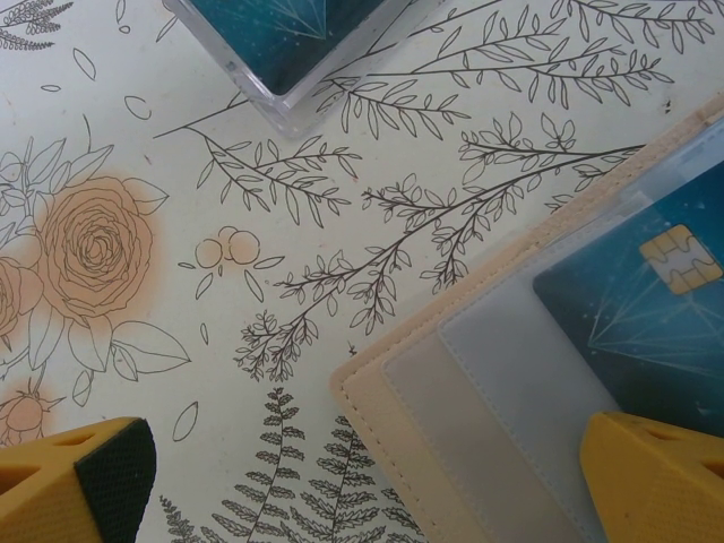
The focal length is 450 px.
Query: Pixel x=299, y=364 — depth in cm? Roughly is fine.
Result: About 11 cm.
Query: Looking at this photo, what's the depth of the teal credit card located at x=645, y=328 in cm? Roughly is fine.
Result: About 9 cm.
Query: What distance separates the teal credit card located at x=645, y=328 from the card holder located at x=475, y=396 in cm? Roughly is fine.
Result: About 4 cm.
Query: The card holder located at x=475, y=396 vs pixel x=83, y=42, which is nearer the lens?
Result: The card holder located at x=475, y=396.
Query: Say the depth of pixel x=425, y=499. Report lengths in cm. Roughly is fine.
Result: About 11 cm.
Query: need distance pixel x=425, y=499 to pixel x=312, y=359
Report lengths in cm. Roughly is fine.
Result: About 4 cm.
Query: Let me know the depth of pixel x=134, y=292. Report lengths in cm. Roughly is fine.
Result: About 13 cm.
